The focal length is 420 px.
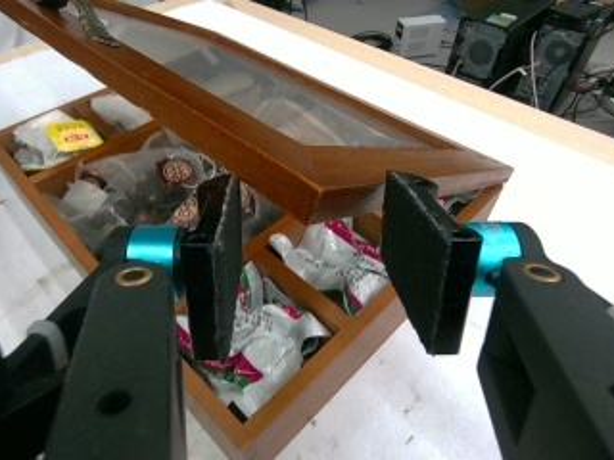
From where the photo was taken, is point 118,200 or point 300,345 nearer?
point 300,345

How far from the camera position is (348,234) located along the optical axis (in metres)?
0.213

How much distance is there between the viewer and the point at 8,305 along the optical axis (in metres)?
0.231

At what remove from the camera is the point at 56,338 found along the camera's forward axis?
68mm

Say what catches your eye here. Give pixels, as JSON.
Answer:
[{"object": "glass lid", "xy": [294, 142]}]

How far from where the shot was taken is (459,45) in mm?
1439

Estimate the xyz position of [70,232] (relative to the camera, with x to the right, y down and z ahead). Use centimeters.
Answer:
(-11.9, 0.1, 20.2)

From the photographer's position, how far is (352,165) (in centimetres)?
12.2

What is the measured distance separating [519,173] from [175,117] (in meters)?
0.284

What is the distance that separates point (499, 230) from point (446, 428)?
0.148m

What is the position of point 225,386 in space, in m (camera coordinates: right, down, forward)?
(-0.032, 0.061, 0.161)

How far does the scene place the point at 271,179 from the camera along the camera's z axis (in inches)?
4.15

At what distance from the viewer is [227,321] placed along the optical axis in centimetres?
9.1

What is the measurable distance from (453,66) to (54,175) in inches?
59.95

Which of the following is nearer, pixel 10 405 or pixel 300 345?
pixel 10 405

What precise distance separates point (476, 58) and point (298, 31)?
111.4cm

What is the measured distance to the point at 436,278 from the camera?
85 millimetres

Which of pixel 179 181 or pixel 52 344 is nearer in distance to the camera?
pixel 52 344
